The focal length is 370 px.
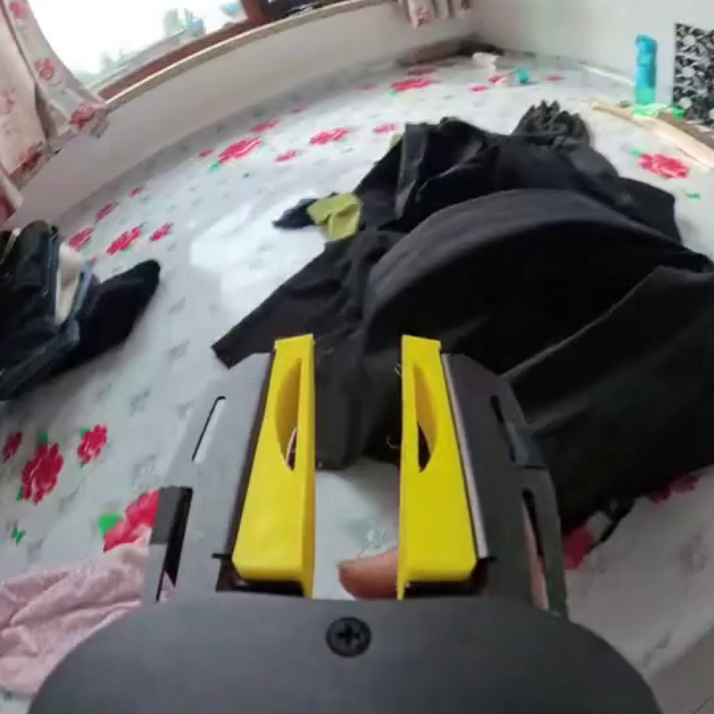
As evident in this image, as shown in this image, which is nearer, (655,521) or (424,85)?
(655,521)

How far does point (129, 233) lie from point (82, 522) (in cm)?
93.0

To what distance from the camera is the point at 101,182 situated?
4.507ft

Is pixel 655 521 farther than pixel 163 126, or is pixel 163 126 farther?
pixel 163 126

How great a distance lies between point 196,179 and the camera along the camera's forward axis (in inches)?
45.13

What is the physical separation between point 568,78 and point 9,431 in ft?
7.087

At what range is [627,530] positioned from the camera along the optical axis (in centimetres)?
31.9

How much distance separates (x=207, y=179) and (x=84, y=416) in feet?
2.897

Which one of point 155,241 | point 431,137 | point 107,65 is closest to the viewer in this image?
point 431,137

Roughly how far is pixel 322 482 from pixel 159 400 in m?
0.345

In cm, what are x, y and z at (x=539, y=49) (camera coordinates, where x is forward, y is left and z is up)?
(125.1, -86.9, 140.7)

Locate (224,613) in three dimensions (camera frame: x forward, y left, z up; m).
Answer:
(0.047, 0.020, -0.040)

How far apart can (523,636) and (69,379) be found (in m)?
0.939

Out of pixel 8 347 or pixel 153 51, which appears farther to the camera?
pixel 153 51

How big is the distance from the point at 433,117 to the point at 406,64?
2.733 feet

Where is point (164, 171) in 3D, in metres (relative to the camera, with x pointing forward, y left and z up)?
(1.302, 0.791, 0.769)

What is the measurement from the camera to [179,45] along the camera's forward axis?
1235mm

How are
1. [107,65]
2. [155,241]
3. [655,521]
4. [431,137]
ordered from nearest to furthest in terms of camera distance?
[655,521], [431,137], [155,241], [107,65]

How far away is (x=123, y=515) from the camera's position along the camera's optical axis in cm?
46.9

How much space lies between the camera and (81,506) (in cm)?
49.5

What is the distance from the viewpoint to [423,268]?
1.173 feet

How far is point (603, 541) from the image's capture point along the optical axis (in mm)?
321

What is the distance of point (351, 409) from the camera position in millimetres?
462
